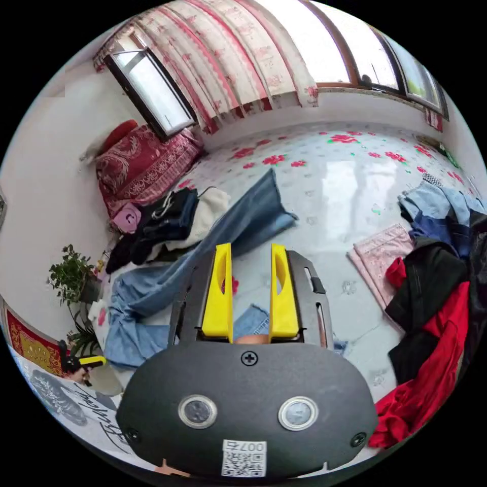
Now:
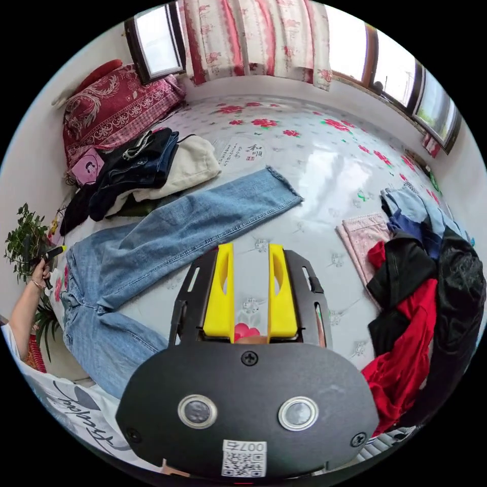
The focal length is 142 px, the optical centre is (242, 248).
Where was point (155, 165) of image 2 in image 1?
[178, 222]
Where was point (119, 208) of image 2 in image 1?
[156, 255]
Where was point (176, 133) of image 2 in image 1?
[194, 190]
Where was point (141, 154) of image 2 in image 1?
[166, 214]
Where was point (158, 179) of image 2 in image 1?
[183, 232]
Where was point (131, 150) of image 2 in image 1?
[158, 211]
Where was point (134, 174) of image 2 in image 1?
[163, 230]
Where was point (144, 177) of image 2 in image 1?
[171, 232]
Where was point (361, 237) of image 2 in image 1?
[377, 257]
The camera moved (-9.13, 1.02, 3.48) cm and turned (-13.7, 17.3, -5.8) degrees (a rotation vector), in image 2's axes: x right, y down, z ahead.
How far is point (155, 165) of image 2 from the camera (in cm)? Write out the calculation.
Match in image 1: (178, 222)
Lens distortion: too large to triangulate
Depth ~ 31.3 cm
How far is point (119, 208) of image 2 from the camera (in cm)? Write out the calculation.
Match in image 1: (156, 255)
Lens distortion: too large to triangulate
Depth ~ 39.2 cm
